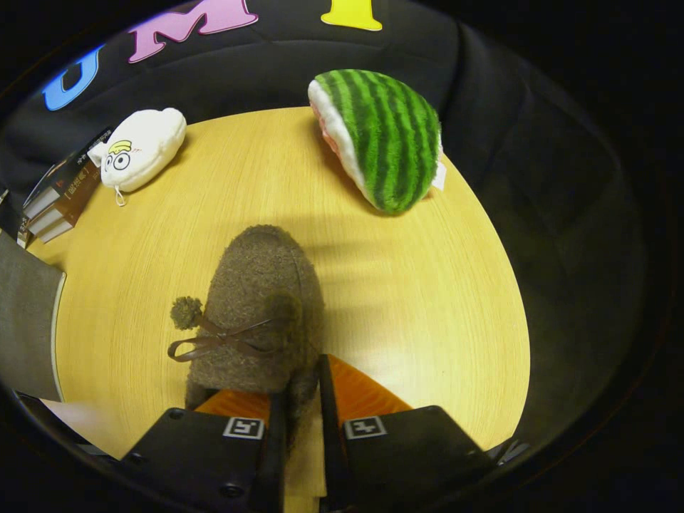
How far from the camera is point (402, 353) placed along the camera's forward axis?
174mm

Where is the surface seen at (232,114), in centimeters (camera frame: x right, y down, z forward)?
(-27.3, -45.0, 46.8)

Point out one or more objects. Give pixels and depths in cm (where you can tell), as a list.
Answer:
- pom-pom [187,312]
- light wood table [415,299]: 19.9 cm
- fuzzy brown shoe [258,299]: 12.1 cm

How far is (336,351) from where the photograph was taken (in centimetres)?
17.2

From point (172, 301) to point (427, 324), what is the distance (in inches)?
9.58

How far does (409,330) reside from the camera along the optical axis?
185 millimetres

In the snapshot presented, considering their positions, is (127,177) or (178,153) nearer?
(127,177)

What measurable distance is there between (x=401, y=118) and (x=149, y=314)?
1.119 feet

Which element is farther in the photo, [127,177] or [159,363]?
[127,177]

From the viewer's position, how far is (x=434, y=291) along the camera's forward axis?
0.668ft

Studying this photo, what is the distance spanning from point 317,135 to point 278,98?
0.31m

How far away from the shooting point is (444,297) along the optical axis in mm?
201

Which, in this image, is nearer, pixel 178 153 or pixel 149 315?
pixel 149 315

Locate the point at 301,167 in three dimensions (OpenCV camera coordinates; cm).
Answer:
(-5.1, -13.8, 28.9)

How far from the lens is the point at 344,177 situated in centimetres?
27.9

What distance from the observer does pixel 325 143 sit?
32.3 cm

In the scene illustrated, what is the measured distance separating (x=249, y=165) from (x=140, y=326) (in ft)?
0.91

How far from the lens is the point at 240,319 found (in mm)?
112
